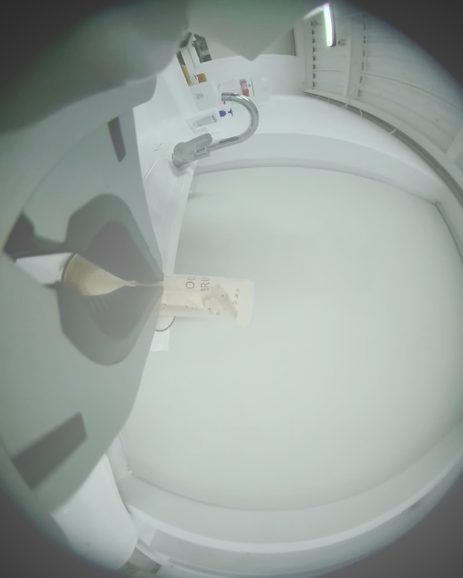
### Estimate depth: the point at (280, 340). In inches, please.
12.5 inches.

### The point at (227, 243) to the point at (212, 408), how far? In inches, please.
19.1 inches.

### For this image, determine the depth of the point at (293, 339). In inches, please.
12.3 inches.

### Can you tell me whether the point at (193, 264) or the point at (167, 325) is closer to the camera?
The point at (167, 325).

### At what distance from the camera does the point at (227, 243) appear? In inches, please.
16.5 inches.

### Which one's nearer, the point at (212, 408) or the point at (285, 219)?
The point at (212, 408).

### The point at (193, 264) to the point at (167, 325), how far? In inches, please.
10.2 inches.

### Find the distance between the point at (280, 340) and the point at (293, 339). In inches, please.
1.3 inches.

